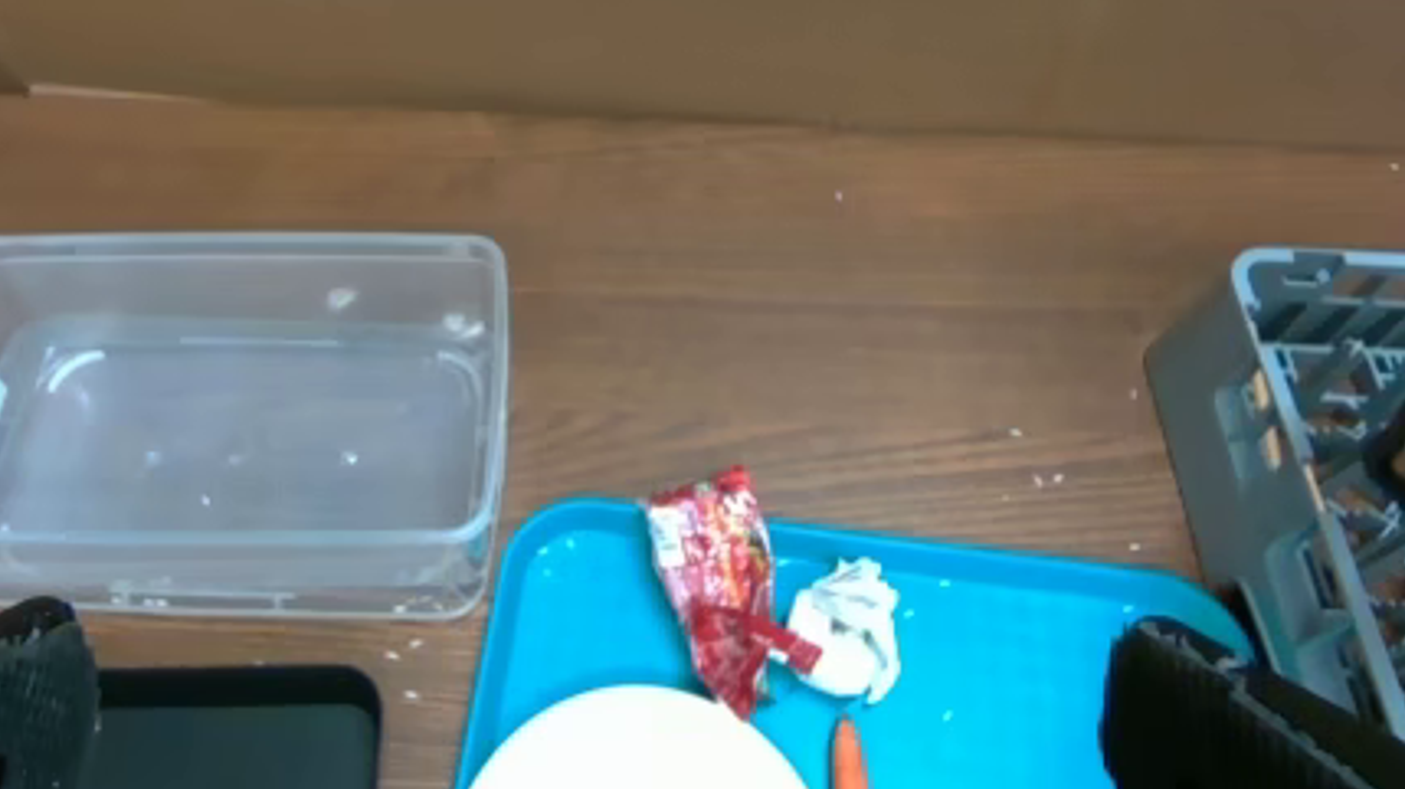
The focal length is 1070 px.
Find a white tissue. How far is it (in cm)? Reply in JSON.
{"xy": [843, 610], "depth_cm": 55.7}
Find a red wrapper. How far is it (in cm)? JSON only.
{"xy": [712, 548], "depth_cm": 58.5}
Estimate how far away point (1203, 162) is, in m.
0.796
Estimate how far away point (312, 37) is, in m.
0.778
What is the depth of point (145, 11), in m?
0.772
